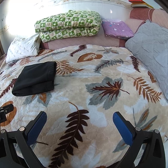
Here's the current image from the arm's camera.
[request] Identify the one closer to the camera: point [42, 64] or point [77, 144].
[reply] point [77, 144]
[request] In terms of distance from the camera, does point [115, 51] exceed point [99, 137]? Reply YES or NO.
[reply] YES
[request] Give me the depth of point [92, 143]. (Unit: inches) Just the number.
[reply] 5.7
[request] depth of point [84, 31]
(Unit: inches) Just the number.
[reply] 19.8
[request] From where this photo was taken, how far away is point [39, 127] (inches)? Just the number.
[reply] 3.1
